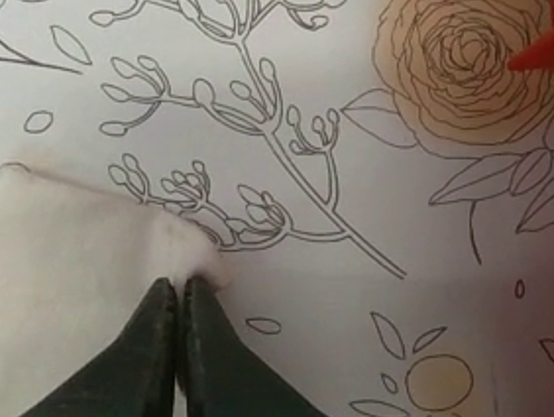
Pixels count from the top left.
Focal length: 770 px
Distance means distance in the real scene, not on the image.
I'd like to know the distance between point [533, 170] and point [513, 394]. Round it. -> 4 centimeters
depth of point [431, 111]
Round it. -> 16 centimeters
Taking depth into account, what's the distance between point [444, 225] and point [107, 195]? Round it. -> 7 centimeters
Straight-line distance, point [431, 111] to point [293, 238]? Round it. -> 4 centimeters
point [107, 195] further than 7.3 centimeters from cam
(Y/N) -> Y
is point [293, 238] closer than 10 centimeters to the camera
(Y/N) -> N
